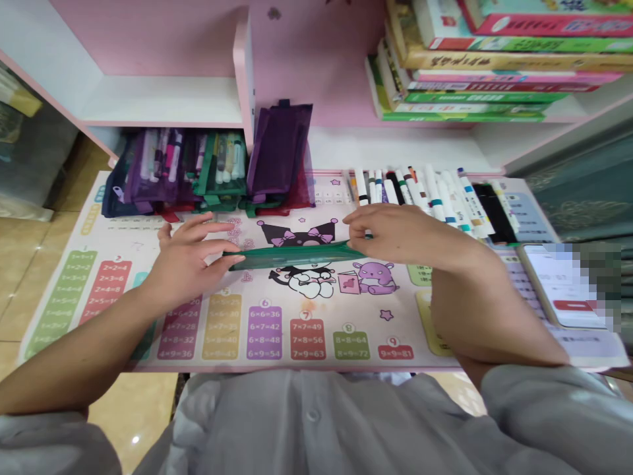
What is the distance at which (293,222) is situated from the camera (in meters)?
0.352

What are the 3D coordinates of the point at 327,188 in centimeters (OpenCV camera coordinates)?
(1.8, -12.1, 39.6)

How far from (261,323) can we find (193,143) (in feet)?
1.318

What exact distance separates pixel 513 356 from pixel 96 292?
1.645ft

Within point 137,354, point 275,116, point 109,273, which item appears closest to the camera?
point 137,354

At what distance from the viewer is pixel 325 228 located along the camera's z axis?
0.361 meters

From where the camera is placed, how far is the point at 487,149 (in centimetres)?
52.1

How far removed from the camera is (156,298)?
16.8 centimetres

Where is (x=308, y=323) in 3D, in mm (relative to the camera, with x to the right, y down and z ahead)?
(-13, 162, 293)

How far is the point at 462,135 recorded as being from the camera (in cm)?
53.0

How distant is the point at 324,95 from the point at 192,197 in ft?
1.238

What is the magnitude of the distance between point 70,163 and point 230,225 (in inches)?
57.73

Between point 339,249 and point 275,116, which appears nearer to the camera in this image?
point 339,249

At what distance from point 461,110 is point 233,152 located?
320 millimetres

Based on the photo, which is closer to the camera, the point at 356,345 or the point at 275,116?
the point at 356,345

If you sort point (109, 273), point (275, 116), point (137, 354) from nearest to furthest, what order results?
point (137, 354), point (109, 273), point (275, 116)

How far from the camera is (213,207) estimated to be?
0.304 m

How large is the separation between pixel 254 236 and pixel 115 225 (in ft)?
0.766

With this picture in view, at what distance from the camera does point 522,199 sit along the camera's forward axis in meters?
0.484

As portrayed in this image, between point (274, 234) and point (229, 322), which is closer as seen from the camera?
point (229, 322)

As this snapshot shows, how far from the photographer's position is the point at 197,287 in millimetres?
188

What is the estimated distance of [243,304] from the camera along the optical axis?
0.281m

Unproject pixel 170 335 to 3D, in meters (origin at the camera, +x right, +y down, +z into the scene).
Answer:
(-0.195, 0.176, 0.240)
